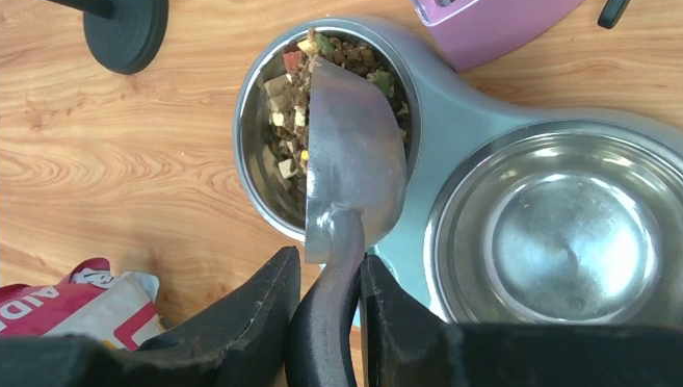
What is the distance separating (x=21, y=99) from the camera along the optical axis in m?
0.546

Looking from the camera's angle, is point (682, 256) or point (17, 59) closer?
point (682, 256)

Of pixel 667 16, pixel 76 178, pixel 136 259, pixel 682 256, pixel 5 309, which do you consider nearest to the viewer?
pixel 682 256

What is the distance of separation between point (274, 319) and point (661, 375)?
0.082 metres

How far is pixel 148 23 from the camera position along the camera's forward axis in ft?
1.320

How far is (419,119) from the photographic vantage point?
0.237m

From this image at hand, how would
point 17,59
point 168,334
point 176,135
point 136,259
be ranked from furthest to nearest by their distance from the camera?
point 17,59 → point 136,259 → point 176,135 → point 168,334

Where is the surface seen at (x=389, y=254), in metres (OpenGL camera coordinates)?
(0.027, -0.034, -0.251)

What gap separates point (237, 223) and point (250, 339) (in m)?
0.307

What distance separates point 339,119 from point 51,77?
485 mm

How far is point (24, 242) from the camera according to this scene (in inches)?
21.92

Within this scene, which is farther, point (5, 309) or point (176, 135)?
point (176, 135)

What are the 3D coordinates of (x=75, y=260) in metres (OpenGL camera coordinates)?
(-0.301, -0.076, -0.502)

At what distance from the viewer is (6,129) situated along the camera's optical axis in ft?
1.859

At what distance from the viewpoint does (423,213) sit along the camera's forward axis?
23.9 cm

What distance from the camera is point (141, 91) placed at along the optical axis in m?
0.432

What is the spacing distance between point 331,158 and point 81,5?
356 millimetres

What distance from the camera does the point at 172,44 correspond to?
40.9 centimetres

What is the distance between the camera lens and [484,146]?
221mm

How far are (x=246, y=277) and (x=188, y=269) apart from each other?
7.0 cm

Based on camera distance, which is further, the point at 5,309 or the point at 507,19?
the point at 5,309

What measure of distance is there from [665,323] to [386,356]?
20.3cm

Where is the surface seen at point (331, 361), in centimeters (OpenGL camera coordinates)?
(-0.2, -3.8, -10.0)
